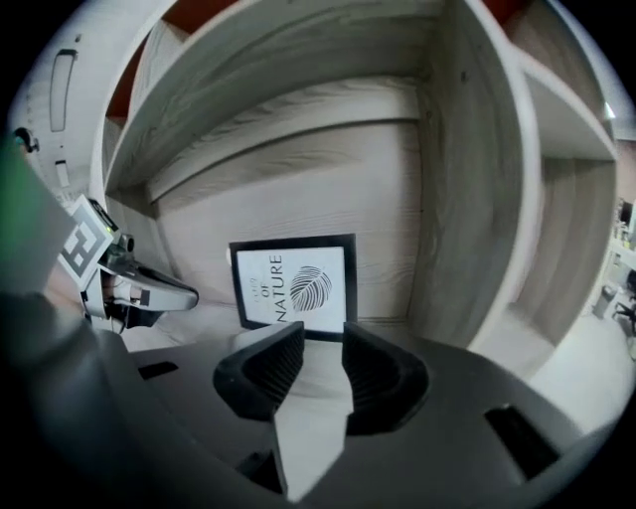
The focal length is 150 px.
In this picture, how far from the camera is the spot at (278, 339) (metres)? Format: JSON
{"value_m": 0.078}

The shelf located at (401, 326) is how far from the camera (metres)? Format: JSON
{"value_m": 0.209}

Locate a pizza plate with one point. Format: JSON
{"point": null}

